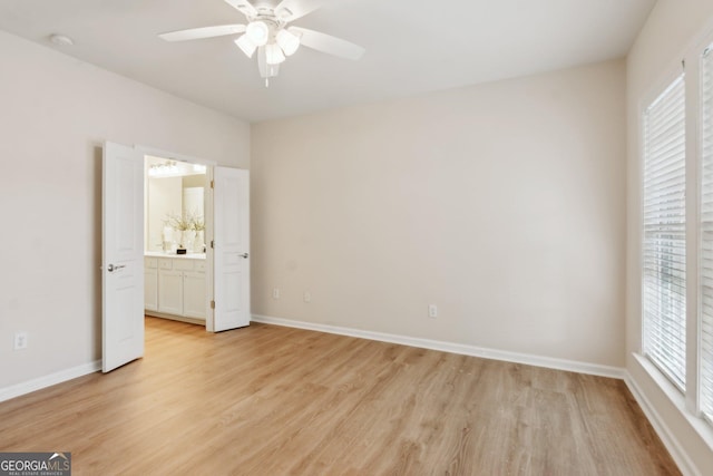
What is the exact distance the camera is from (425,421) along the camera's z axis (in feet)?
7.66

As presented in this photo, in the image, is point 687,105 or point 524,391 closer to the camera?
point 687,105

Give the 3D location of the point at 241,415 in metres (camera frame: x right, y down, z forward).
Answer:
(-0.81, 1.24, 2.40)

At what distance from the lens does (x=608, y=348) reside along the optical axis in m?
3.07

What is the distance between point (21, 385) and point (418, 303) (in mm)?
3567

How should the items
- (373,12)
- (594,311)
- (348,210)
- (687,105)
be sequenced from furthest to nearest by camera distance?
(348,210)
(594,311)
(373,12)
(687,105)

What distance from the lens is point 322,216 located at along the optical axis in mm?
4430

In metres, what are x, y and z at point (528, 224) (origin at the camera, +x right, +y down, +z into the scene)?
(1.69, -0.13, 3.36)

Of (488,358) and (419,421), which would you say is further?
(488,358)

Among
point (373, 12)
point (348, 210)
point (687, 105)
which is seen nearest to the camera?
point (687, 105)

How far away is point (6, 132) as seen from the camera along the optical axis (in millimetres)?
2645

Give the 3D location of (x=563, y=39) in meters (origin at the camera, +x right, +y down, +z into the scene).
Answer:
(1.65, -1.59, 2.74)

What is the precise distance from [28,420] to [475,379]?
3332 mm

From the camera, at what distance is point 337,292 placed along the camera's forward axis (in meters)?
4.34

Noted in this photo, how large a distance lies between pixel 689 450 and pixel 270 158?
15.7ft

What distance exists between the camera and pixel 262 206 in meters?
4.86

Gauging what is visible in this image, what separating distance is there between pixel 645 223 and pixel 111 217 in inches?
176

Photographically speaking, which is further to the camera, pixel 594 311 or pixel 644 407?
pixel 594 311

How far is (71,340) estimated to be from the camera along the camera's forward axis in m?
3.03

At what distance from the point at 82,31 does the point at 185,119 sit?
1438 millimetres

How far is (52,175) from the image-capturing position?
9.54 feet

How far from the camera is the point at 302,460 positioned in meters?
1.93

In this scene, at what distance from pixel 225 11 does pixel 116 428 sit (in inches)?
114
